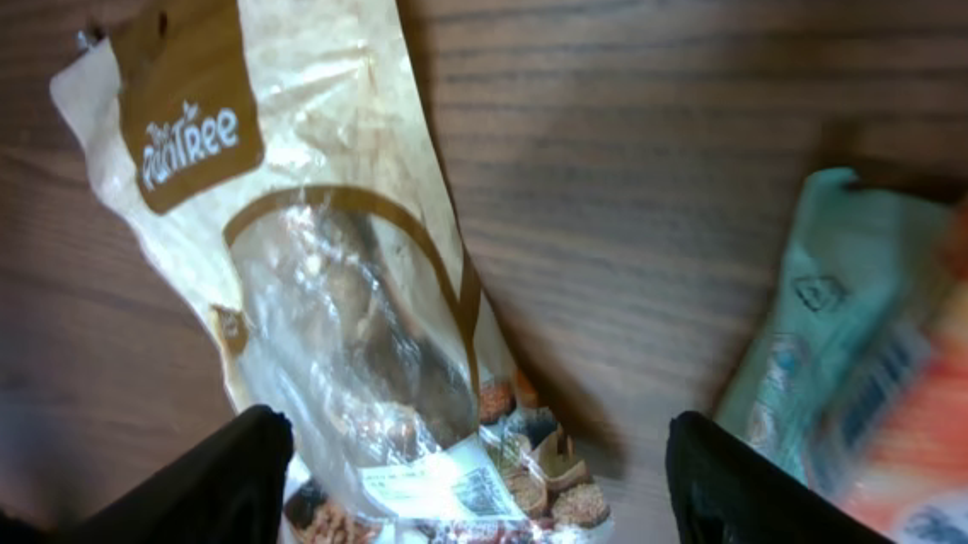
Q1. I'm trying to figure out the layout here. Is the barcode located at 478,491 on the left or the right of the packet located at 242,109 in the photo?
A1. right

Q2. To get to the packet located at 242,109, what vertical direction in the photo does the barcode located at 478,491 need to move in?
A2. up

